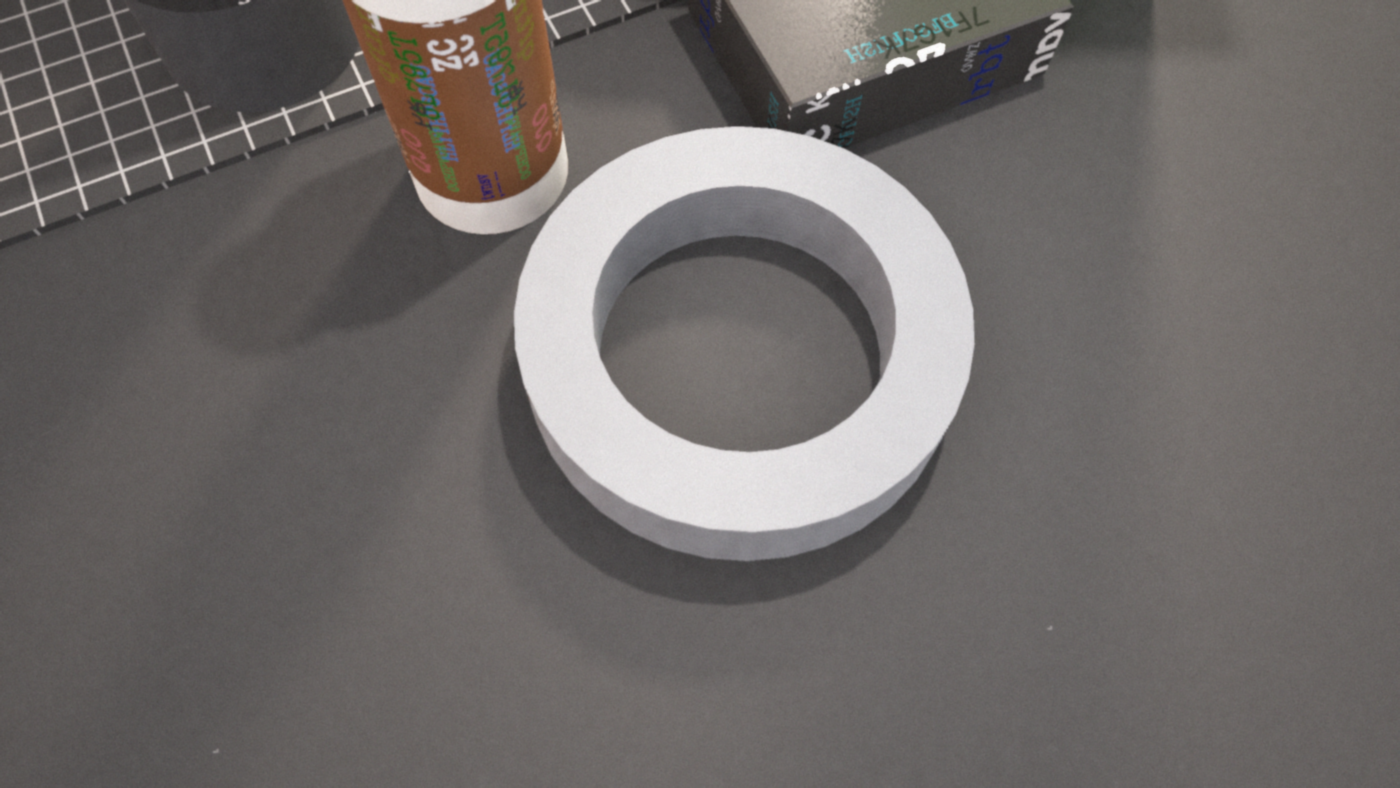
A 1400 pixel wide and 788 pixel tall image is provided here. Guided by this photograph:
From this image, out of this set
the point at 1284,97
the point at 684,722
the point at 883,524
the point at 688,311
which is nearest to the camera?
the point at 684,722

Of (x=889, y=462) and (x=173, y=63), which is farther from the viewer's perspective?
(x=173, y=63)

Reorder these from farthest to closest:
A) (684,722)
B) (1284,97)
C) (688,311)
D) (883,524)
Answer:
(1284,97) > (688,311) > (883,524) > (684,722)

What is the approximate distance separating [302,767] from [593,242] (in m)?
0.14

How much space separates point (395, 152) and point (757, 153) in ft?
0.36

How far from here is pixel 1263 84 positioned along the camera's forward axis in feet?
1.08

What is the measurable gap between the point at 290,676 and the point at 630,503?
91 mm

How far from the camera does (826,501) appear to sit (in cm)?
24.6

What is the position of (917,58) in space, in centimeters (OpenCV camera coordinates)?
(6.0, -9.3, 29.4)

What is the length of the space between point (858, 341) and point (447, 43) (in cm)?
13.0

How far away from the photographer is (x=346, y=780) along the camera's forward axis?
24.2 centimetres

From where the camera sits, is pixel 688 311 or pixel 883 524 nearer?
pixel 883 524

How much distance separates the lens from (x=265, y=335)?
289 millimetres

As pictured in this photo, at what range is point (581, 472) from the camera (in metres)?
0.25

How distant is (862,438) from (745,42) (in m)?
0.12

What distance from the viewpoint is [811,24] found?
0.30 m

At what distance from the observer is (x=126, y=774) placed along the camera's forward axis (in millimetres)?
242

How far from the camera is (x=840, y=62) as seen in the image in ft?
0.96

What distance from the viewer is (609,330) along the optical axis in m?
0.29

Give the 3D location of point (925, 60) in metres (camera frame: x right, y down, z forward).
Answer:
(0.062, -0.092, 0.295)

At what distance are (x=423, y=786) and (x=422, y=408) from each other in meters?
0.09

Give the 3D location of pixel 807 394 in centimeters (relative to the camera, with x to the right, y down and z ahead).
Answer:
(2.9, 0.0, 28.4)
